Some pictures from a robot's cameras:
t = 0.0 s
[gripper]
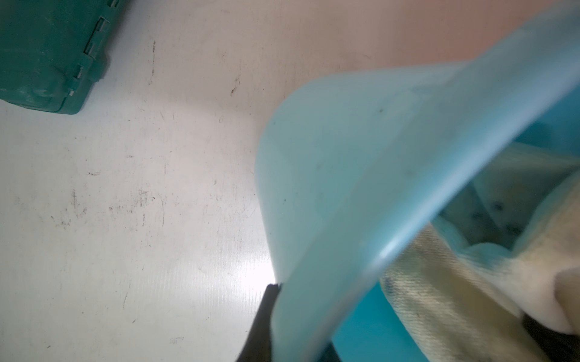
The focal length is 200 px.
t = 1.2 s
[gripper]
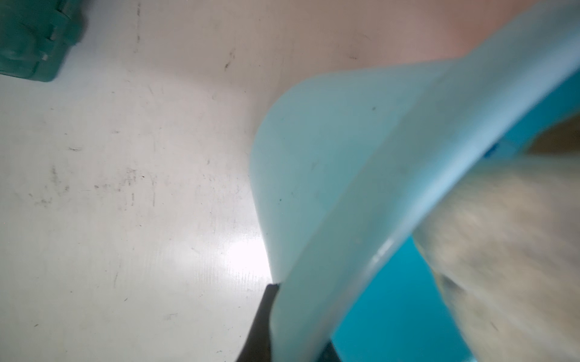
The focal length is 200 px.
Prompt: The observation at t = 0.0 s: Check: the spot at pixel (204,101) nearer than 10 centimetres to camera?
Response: no

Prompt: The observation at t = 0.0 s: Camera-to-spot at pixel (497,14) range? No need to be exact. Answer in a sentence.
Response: The camera is 30 centimetres from the spot at pixel (497,14).

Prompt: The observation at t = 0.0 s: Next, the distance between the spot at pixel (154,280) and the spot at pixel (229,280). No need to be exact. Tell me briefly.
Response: Estimated: 9 centimetres.

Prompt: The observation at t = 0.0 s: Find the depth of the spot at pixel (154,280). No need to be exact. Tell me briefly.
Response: Close to 25 centimetres.

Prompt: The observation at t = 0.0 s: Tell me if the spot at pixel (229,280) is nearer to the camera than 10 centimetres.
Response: no

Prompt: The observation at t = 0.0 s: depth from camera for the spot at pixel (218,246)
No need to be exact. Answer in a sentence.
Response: The spot at pixel (218,246) sits about 26 centimetres away.

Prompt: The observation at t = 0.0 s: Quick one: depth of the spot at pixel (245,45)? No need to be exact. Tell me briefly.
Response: 25 centimetres from the camera.

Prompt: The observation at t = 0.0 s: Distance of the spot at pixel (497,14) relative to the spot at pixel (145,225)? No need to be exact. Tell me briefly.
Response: Close to 56 centimetres.

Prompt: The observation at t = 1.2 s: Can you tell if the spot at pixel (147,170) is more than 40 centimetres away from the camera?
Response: no

